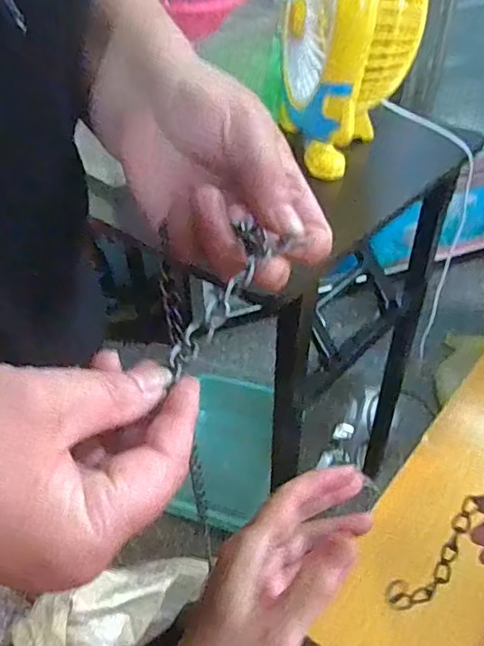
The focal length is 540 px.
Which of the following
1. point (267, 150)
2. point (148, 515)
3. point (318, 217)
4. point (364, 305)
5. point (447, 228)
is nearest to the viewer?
point (148, 515)

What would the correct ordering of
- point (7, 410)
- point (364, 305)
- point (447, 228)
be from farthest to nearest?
point (447, 228) > point (364, 305) > point (7, 410)

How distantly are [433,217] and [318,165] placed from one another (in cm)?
23.5

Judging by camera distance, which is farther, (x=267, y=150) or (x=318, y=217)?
(x=318, y=217)

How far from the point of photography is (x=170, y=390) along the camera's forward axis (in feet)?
0.67

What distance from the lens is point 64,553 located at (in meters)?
0.15

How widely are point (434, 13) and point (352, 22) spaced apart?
832mm

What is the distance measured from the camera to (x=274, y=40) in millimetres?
792

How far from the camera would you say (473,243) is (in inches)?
76.18

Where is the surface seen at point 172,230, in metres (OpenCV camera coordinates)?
(-0.035, -0.044, 0.274)

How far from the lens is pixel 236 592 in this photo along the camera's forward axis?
261mm

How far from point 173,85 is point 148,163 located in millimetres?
37

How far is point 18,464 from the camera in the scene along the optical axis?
0.481 feet

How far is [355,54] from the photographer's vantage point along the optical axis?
0.64m

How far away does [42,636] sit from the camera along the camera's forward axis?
0.47 metres

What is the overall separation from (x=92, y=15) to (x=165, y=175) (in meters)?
0.10

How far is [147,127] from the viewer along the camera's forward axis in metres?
0.28

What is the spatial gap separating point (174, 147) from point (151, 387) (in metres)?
0.13

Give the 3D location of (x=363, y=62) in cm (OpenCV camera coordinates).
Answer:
(13.0, -27.8, 63.7)

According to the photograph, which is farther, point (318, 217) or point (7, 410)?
point (318, 217)

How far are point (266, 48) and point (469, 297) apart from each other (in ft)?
4.23

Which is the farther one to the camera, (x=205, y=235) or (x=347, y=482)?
(x=347, y=482)

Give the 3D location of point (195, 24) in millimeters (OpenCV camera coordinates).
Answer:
(-52, -315, 625)
